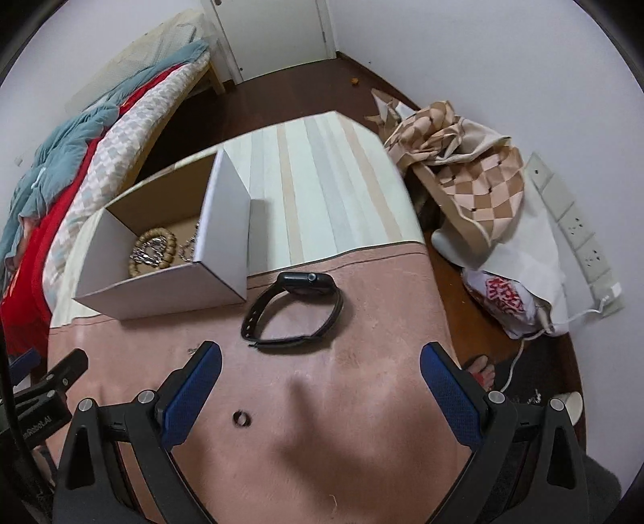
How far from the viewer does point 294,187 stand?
9.45 inches

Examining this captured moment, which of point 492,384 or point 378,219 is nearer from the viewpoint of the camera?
point 378,219

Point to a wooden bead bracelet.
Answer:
(155,250)

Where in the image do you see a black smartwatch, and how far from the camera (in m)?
(294, 312), 0.183 m

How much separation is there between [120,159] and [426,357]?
77.3cm

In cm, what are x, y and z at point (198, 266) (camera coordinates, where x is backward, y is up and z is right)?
(-13.5, 0.4, -7.2)

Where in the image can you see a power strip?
[576, 226]

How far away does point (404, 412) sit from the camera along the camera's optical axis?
139mm

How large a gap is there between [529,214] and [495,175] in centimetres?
14.0

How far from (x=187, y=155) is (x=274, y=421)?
4.760 ft

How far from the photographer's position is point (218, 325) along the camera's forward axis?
0.617 ft

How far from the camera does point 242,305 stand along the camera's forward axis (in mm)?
193

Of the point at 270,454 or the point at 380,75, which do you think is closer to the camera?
the point at 270,454

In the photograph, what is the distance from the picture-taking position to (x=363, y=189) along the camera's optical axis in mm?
224

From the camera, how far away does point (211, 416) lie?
0.155 metres

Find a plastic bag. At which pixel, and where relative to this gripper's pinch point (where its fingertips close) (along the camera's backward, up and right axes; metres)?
(507, 298), offset (-0.264, -0.014, 0.375)

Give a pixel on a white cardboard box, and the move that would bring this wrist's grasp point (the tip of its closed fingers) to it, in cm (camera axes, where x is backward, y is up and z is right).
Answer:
(161, 290), offset (-2.7, 2.4, -11.8)

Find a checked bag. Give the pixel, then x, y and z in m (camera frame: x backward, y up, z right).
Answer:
(475, 177), at (-0.493, 0.237, 0.383)

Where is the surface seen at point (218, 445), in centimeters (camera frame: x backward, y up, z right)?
(-14.5, -13.1, -7.8)

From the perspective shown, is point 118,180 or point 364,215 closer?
point 364,215

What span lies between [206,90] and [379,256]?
7.797 ft

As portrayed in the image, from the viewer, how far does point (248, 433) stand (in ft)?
0.483

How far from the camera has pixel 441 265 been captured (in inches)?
24.68
